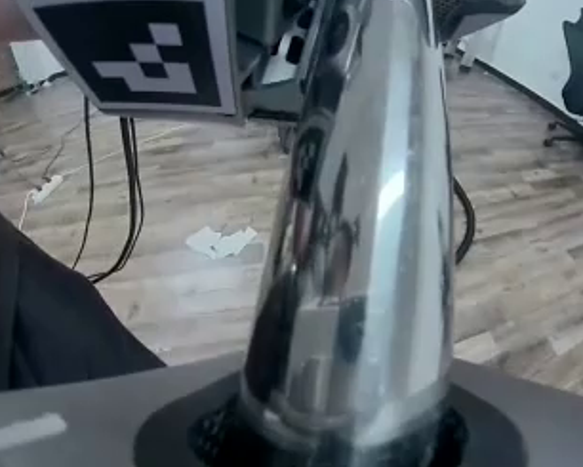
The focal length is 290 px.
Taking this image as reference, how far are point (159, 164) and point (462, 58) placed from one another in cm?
326.6

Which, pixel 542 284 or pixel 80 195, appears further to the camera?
pixel 80 195

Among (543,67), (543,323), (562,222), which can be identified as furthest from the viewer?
(543,67)

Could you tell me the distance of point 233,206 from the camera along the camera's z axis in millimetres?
1324

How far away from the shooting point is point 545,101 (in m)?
1.938

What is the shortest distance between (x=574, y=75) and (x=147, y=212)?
286.0 centimetres

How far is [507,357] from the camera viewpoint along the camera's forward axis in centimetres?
77.6

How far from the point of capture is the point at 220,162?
1544 mm

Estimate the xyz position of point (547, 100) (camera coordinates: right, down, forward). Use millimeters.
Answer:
(2442, -1262, 1912)

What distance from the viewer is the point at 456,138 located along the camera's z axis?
1.629 metres

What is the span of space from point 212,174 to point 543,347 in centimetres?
166.0

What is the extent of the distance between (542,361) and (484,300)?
1.005 feet

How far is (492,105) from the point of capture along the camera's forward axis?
6.455 feet

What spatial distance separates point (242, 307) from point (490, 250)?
3.400ft

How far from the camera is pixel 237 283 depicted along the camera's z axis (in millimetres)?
1069

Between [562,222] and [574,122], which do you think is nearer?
[562,222]

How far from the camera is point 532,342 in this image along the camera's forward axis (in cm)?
78.5

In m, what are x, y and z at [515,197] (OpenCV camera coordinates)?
(1.193, -0.175, 1.245)

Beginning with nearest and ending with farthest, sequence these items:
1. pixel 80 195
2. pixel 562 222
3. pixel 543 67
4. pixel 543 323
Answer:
pixel 543 323 < pixel 562 222 < pixel 80 195 < pixel 543 67

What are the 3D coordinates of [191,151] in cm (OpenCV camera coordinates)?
(-59.6, -46.9, 163.3)

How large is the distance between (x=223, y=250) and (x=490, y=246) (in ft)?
3.728

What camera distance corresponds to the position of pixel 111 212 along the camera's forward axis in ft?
4.412

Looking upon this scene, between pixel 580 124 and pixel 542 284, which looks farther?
pixel 580 124
